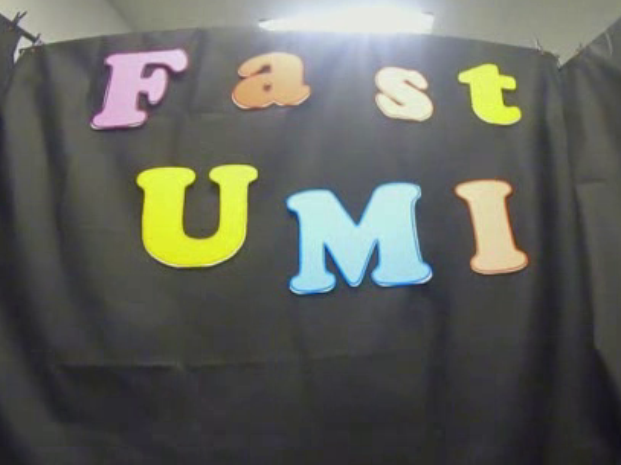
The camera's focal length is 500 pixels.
Operator: how far away is point [235, 438] from the camera in this shot
Give it in metres. Number only.
Robot: 1.11
Operator: Can you tell how far point [524, 214] is from the camera, in metres? Number only.
Robot: 1.38
Operator: How distant is point [217, 198] from point [235, 438], in metres? Number only.
Robot: 0.74
Operator: 0.9 m — is point [34, 131] closer than that to the camera? Write 1 for yes and 0 for no.
Robot: 0
Operator: Depth of point [409, 380] from the viewer, in metres? Number only.
Robot: 1.17
